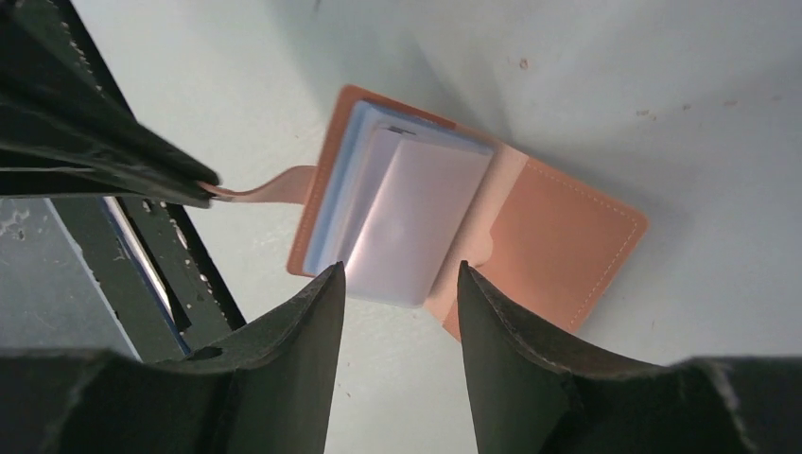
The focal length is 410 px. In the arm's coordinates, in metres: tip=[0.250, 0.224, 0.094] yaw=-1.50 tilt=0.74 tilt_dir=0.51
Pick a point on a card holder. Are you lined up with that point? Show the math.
Card holder: pixel (547, 236)
Where the gripper would land if lowered straight down: (445, 233)
Error right in the picture ~ 0.048 m
Error up in the picture ~ 0.002 m
Picture right, in the arm's axes = (cos(yaw), sin(yaw)) = (cos(-1.50), sin(-1.50)) = (0.071, -0.997)
Picture up, in the arm's axes = (-sin(yaw), cos(yaw)) = (0.997, 0.071)
Move = error right * picture right + error up * picture up = 0.048 * (0.071, -0.997) + 0.002 * (0.997, 0.071) = (0.005, -0.048) m
Target = tip + move = (0.250, 0.224) + (0.005, -0.048) = (0.255, 0.176) m
Length of the move = sqrt(0.005**2 + (-0.048)**2) = 0.048 m
Lined up (within 0.02 m)? 0.048 >= 0.02, so no
